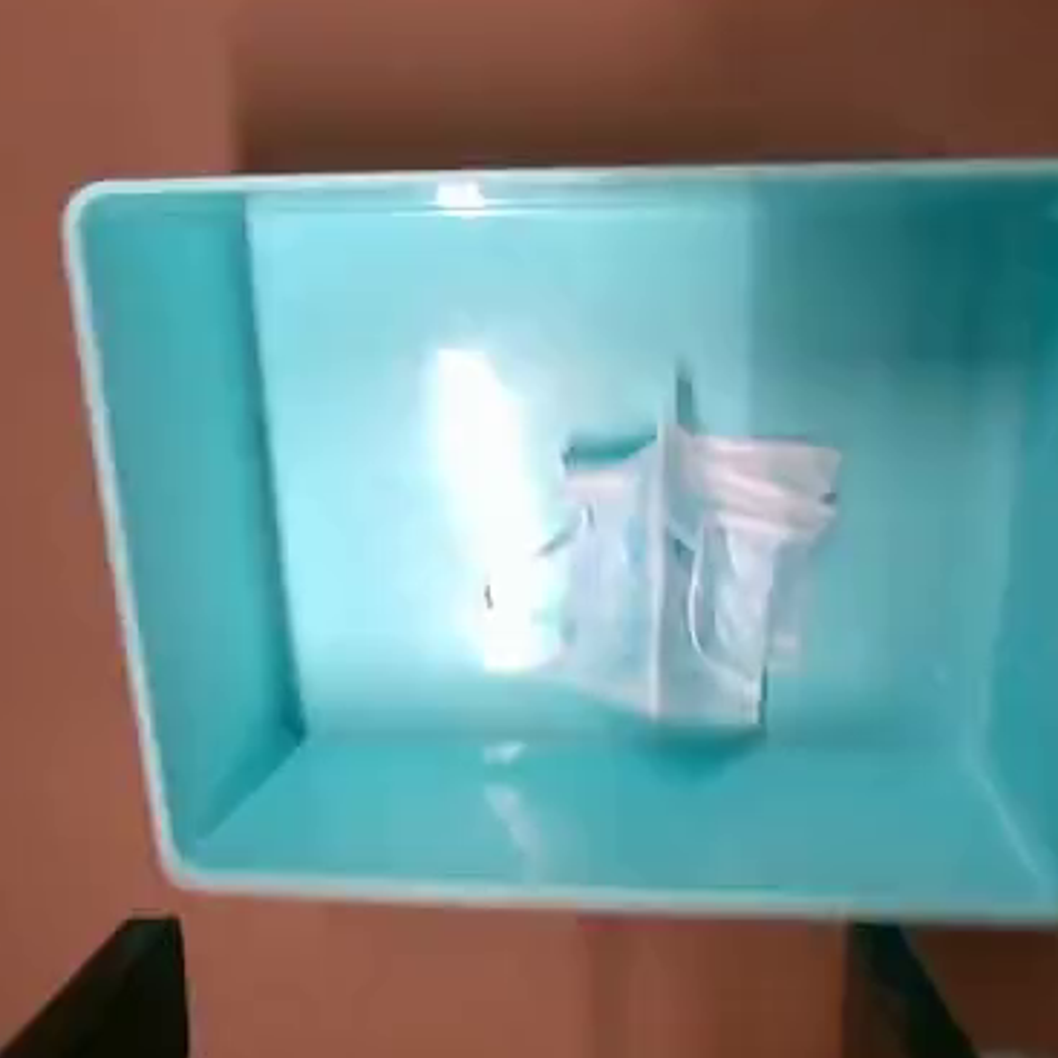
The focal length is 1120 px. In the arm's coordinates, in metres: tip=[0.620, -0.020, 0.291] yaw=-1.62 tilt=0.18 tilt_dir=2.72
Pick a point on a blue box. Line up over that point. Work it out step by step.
Blue box: pixel (180, 624)
Where the gripper would land: (624, 484)
Offset right in the image ≈ -0.158 m
Offset up in the image ≈ -0.041 m
Image right, in the arm's axes = (cos(yaw), sin(yaw)) = (cos(-1.62), sin(-1.62)) = (-0.049, -0.999)
Image up, in the arm's axes = (-sin(yaw), cos(yaw)) = (0.999, -0.049)
Move = offset right * image right + offset up * image up = -0.158 * (-0.049, -0.999) + (-0.041) * (0.999, -0.049) = (-0.033, 0.160) m
Target = tip + move = (0.620, -0.020) + (-0.033, 0.160) = (0.587, 0.140) m
Length of the move = sqrt((-0.033)^2 + 0.160^2) = 0.163 m
Lined up already (within 0.02 m)? 0.163 >= 0.02, so no
